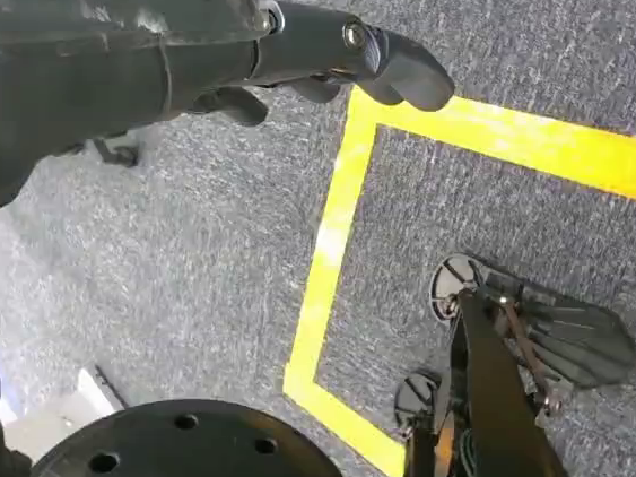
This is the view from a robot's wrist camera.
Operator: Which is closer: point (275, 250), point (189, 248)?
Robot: Point (275, 250).
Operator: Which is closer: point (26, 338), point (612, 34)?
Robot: Point (612, 34).
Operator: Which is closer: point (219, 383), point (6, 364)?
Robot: Point (219, 383).
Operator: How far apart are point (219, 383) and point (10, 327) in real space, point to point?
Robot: 0.995 m.
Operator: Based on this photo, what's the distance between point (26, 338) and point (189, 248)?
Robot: 0.866 m.
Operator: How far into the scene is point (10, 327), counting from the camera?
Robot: 1.512 m.
